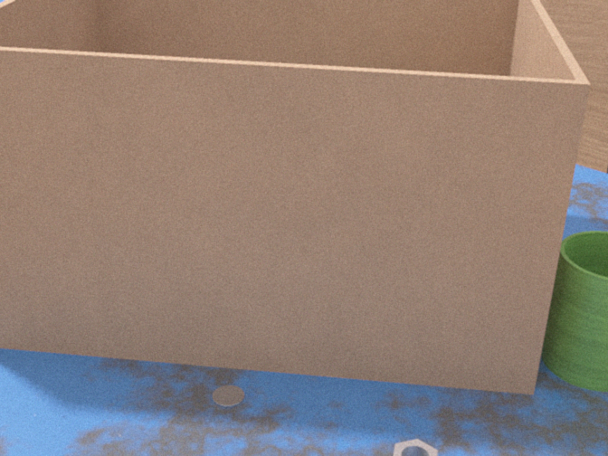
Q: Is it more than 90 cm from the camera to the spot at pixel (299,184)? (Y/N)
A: N
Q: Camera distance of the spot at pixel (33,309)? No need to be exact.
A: Approx. 58 cm
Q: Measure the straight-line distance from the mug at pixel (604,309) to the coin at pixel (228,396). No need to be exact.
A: Approx. 26 cm
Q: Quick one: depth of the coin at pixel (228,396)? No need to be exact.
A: Approx. 56 cm
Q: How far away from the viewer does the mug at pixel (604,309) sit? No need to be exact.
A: Approx. 54 cm
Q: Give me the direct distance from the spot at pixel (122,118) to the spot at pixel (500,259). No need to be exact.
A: Approx. 25 cm
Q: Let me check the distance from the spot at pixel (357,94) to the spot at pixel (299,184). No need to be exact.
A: Approx. 7 cm
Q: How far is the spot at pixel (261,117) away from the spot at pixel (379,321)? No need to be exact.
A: Approx. 16 cm
